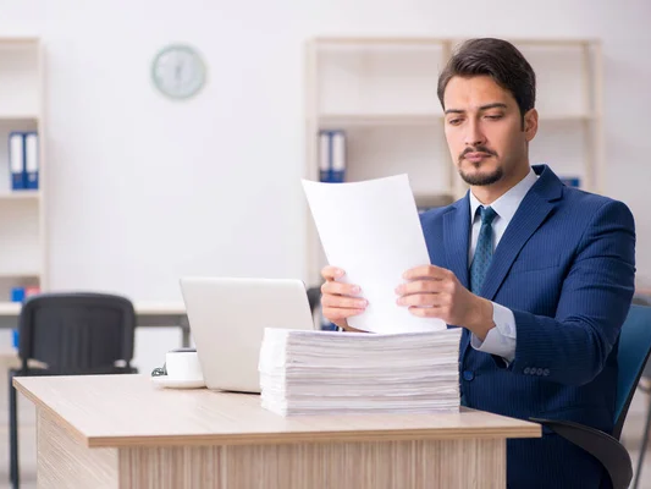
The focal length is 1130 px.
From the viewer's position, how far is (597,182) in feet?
22.5

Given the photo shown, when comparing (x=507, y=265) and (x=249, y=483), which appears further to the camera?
(x=507, y=265)

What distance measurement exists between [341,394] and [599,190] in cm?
558

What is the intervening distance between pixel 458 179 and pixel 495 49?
15.8ft

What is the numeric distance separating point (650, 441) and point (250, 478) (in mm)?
4755

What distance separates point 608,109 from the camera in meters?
7.06

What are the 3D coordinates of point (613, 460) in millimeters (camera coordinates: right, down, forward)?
(477, 357, 1864)

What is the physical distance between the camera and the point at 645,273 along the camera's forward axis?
7.05 metres

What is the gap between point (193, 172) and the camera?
6.71 metres

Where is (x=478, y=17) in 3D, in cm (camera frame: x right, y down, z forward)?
(94, -139, 693)

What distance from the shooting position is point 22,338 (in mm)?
4510

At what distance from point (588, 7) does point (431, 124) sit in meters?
1.25

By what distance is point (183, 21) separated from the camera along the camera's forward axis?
263 inches

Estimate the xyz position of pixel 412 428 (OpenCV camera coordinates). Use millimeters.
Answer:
(113, 239, 1467)

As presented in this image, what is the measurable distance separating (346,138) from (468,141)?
4.90 metres

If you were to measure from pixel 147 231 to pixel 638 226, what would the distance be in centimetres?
304

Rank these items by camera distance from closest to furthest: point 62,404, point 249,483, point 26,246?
point 249,483 < point 62,404 < point 26,246

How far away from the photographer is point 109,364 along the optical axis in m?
4.58

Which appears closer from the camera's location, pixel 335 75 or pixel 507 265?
pixel 507 265

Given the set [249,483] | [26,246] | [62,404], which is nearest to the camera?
[249,483]

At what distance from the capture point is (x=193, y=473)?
4.75 feet

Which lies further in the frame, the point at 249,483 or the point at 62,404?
the point at 62,404

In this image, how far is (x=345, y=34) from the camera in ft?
22.5
